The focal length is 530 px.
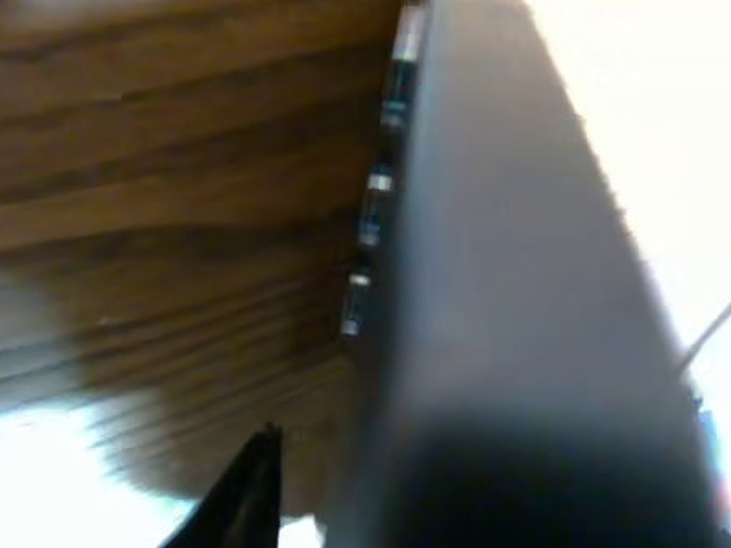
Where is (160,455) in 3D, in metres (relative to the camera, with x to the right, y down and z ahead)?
(-0.038, 0.034, 0.096)

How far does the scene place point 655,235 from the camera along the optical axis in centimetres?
18.6

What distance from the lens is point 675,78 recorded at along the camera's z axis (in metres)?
0.119

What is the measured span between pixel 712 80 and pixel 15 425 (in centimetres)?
16.1

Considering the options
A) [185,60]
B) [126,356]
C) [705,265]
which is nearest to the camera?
[185,60]

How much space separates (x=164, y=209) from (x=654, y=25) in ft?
0.308

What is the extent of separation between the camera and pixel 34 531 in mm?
88

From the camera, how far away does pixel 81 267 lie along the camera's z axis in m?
0.062

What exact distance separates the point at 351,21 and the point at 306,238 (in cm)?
3.2

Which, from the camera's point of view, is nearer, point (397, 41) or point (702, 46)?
point (397, 41)

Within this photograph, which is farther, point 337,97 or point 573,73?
point 573,73

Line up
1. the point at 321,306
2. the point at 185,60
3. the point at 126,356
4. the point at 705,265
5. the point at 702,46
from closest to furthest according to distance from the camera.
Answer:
the point at 185,60 < the point at 126,356 < the point at 321,306 < the point at 702,46 < the point at 705,265

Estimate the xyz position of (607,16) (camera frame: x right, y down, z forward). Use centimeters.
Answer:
(4.0, -4.3, 9.0)

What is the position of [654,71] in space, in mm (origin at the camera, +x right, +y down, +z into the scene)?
(59, -42, 112)

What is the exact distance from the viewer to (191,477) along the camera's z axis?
10.7 cm

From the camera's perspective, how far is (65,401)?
7.3cm

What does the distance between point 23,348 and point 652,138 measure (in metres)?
0.139

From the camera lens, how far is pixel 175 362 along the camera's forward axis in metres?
0.082

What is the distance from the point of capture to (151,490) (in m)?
0.102

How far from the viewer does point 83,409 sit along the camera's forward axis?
0.250 ft

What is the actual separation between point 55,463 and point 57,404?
14 millimetres

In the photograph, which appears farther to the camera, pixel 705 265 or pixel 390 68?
pixel 705 265

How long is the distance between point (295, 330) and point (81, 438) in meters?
0.039
